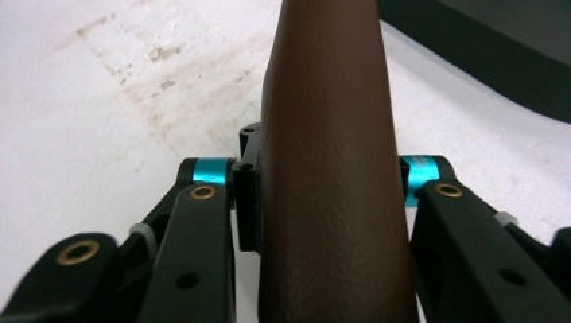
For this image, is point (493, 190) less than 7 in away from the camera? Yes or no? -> Yes
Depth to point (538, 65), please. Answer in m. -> 0.142 m
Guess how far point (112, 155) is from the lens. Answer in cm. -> 15.9 cm
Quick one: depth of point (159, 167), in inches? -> 6.0 in
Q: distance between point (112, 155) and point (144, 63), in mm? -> 71 mm
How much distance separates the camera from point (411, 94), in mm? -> 167 mm
